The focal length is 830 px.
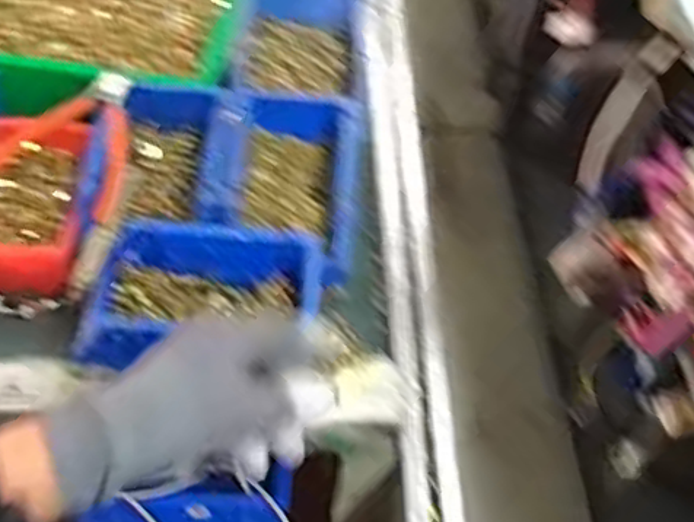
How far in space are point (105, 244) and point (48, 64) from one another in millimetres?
196

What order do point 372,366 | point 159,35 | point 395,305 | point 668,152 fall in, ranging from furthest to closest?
point 159,35 > point 395,305 > point 372,366 > point 668,152

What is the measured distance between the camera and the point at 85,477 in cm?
38.1

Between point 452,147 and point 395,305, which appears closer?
point 395,305

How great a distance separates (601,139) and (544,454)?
0.235 metres

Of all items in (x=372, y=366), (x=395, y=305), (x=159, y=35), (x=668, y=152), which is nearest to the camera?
(x=668, y=152)

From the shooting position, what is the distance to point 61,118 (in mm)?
668

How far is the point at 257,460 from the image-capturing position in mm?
438

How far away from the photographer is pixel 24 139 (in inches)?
26.64

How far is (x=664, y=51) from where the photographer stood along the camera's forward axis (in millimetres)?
575

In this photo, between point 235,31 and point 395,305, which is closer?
point 395,305

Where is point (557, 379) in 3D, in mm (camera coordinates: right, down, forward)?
(161, 91, 643)

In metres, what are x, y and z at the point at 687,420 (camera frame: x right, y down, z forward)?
(0.225, 0.106, 0.556)

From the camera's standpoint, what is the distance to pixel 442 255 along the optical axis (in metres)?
0.723

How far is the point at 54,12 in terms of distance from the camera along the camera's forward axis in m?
0.766

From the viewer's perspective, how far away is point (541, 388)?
646mm

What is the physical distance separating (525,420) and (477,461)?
49 millimetres

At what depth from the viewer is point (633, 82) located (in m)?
0.594

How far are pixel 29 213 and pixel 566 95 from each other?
0.473 metres

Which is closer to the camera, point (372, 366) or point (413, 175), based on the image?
point (372, 366)

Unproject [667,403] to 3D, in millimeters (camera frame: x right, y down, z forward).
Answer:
(218, 97, 574)

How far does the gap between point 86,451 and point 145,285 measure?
9.10 inches

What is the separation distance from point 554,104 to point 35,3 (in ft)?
1.592
